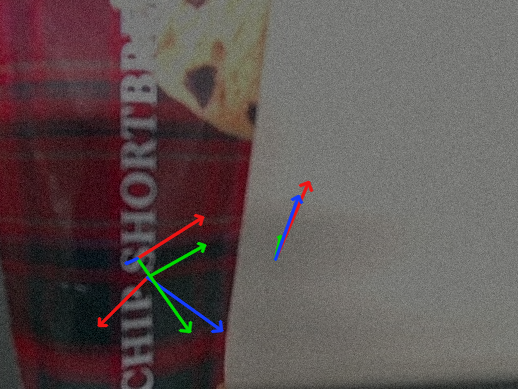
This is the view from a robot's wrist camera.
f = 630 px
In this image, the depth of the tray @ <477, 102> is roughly 12.4 inches.
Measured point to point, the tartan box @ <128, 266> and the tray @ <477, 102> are 10.8 inches apart.
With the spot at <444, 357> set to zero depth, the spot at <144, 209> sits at -10.2 inches.
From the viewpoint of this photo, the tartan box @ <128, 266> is 2.9 inches away.
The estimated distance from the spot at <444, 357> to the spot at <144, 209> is 11.5 inches.
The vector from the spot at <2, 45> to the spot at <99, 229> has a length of 0.9 inches.
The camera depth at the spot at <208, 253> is 3.2 inches.
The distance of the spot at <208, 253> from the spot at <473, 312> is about 11.1 inches.
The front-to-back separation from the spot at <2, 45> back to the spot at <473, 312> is 10.3 inches.
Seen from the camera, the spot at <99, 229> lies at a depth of 2.8 inches.
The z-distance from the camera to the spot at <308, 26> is 11.8 inches.
